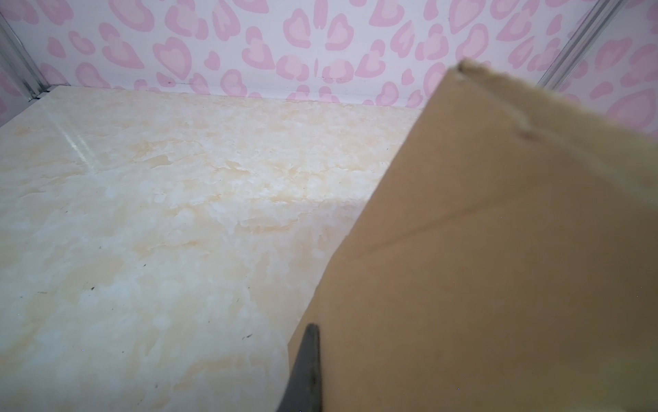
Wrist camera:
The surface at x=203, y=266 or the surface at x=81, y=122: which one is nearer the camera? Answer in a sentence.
In the comparison between the surface at x=203, y=266 and the surface at x=81, y=122, the closer to the camera is the surface at x=203, y=266.
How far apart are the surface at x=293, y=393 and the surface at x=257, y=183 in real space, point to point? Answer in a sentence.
The real-world distance between the surface at x=293, y=393 and the surface at x=257, y=183 is approximately 32.2 cm.
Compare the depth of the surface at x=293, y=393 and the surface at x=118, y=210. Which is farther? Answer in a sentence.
Given the surface at x=293, y=393 and the surface at x=118, y=210, the farther one from the lens is the surface at x=118, y=210.
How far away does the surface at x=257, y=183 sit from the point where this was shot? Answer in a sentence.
The camera is separated from the surface at x=257, y=183 by 36.0 cm.
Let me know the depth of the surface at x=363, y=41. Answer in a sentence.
Along the camera's viewing axis, the surface at x=363, y=41 is 50.5 cm out.
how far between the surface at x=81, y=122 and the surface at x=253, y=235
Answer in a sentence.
The surface at x=253, y=235 lies at a distance from the surface at x=81, y=122 of about 39.2 cm.
